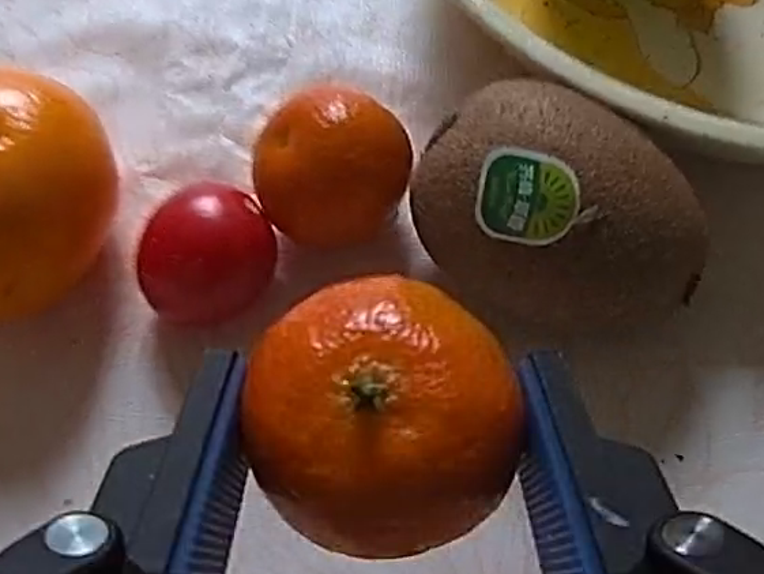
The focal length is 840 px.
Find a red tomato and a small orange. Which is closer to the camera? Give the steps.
Red tomato: at (206, 258), depth: about 17.7 cm
Small orange: at (379, 400), depth: about 9.8 cm
Comparison: 9.8 < 17.7
Answer: small orange
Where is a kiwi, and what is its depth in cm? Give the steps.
Position in the image: (546, 202)
Edge pixels: (418, 163), (705, 253)
Span in the image = sqrt((705 - 418)^2 + (253 - 163)^2) = 301 px
Real span: about 6.3 cm
Depth = focal length * real span / span in the image = 840 * 6.3 / 301 = 17.6 cm
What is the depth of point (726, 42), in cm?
21.6
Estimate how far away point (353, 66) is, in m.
0.229
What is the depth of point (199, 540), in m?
0.080
